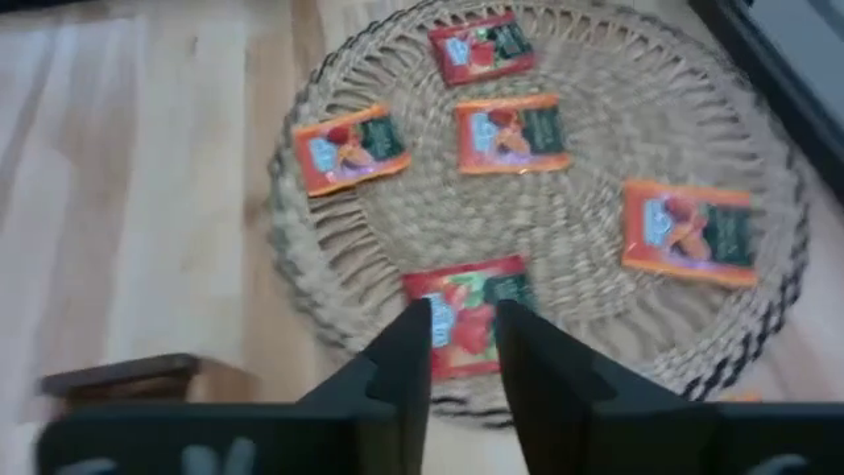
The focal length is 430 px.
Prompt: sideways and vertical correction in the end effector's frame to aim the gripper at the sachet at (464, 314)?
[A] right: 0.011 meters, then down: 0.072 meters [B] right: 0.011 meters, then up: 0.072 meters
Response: A

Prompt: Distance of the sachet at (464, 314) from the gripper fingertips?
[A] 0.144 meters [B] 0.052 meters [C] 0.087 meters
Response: A

